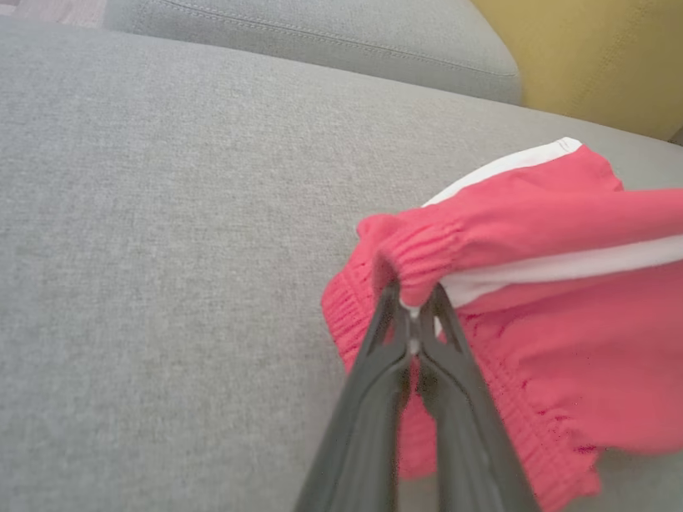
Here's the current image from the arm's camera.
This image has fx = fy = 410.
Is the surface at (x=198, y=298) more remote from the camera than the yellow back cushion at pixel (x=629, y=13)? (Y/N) N
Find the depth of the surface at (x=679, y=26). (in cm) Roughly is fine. 48
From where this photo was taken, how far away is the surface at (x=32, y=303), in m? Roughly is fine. 0.17
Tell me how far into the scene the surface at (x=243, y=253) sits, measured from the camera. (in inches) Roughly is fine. 8
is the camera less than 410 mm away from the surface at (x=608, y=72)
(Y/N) N
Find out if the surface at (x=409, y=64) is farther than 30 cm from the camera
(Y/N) Y
